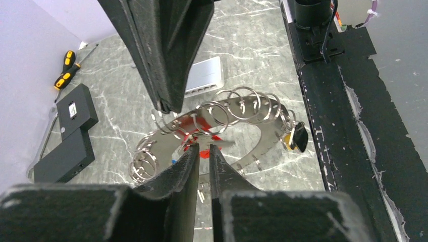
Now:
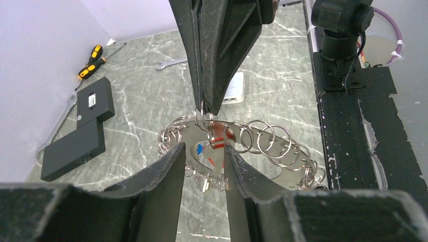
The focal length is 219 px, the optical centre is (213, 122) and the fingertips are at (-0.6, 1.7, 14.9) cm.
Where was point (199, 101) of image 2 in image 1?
[155, 101]
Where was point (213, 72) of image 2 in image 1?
[162, 66]
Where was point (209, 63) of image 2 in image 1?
[155, 58]
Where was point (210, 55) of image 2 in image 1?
[154, 48]
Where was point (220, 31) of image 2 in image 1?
[158, 18]
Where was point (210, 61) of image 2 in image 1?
[155, 55]
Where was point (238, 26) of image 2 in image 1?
[183, 9]
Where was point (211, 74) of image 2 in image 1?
[160, 69]
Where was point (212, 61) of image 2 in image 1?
[158, 55]
